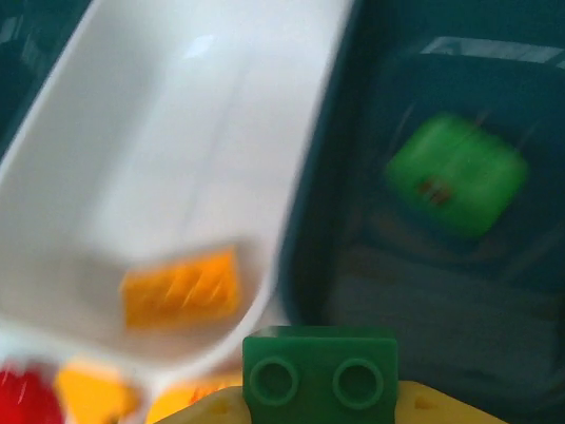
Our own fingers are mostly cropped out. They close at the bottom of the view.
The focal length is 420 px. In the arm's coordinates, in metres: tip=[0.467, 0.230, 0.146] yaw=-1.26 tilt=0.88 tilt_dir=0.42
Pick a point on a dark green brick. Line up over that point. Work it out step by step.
Dark green brick: at (322, 396)
Spot straight below the gripper: (320, 411)
Gap right in the picture ≈ 0.003 m
Gap up in the picture ≈ 0.001 m
Picture right, in the arm's axes = (cos(yaw), sin(yaw)) = (cos(-1.26), sin(-1.26)) = (0.306, -0.952)
Picture up, in the arm's axes = (-sin(yaw), cos(yaw)) = (0.952, 0.306)
Move = gap right * picture right + gap up * picture up = 0.003 * (0.306, -0.952) + 0.001 * (0.952, 0.306) = (0.002, -0.003) m
New position = tip + move = (0.467, 0.230) + (0.002, -0.003) = (0.469, 0.227) m
Distance to move = sqrt(0.002^2 + (-0.003)^2) = 0.004 m
Lined up to begin with (within 0.02 m)? 0.004 < 0.02, so yes
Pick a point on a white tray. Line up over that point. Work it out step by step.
White tray: at (176, 158)
Spot straight below the gripper: (320, 411)
Gap right in the picture ≈ -0.109 m
Gap up in the picture ≈ 0.170 m
Picture right, in the arm's axes = (cos(yaw), sin(yaw)) = (cos(-1.26), sin(-1.26)) = (0.306, -0.952)
Picture up, in the arm's axes = (-sin(yaw), cos(yaw)) = (0.952, 0.306)
Move = gap right * picture right + gap up * picture up = -0.109 * (0.306, -0.952) + 0.170 * (0.952, 0.306) = (0.128, 0.156) m
New position = tip + move = (0.467, 0.230) + (0.128, 0.156) = (0.595, 0.386) m
Distance to move = sqrt(0.128^2 + 0.156^2) = 0.202 m
Lined up to begin with (within 0.02 m)? 0.202 >= 0.02, so no
